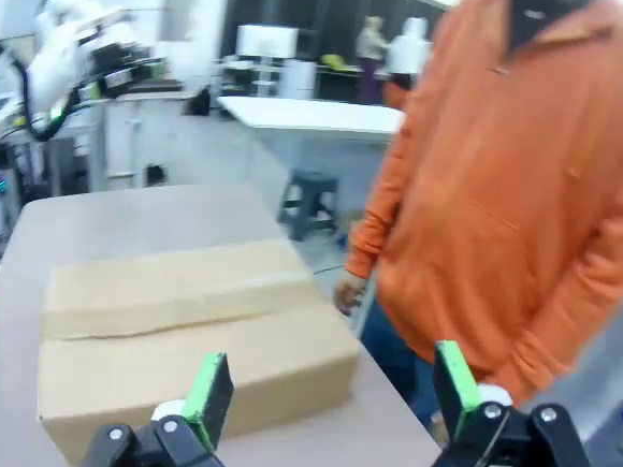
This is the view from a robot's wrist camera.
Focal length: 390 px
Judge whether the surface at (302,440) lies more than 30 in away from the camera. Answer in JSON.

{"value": false}

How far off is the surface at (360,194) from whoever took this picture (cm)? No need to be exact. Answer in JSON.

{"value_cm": 318}

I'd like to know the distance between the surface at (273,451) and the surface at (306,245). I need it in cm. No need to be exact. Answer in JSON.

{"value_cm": 202}

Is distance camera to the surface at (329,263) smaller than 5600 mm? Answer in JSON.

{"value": true}

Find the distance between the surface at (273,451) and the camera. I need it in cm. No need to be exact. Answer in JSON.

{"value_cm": 38}

